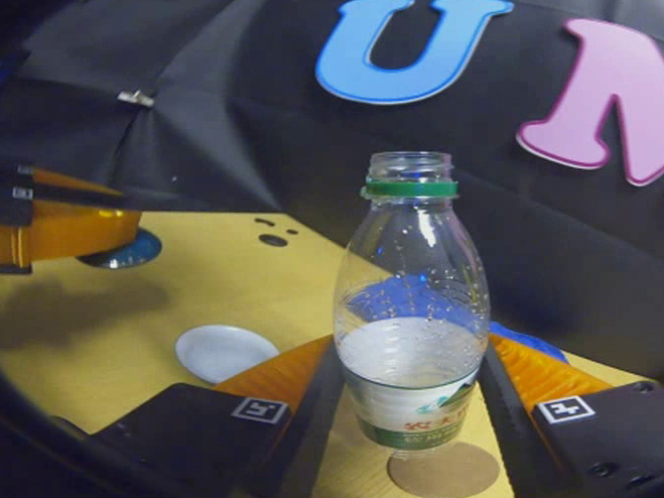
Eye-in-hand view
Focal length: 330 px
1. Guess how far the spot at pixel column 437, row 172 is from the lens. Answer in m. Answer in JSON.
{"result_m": 0.105}
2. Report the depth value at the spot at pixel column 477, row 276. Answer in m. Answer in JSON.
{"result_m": 0.110}
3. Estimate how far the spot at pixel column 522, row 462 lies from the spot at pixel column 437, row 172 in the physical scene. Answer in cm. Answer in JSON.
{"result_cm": 11.0}
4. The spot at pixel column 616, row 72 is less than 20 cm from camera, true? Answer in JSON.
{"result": false}
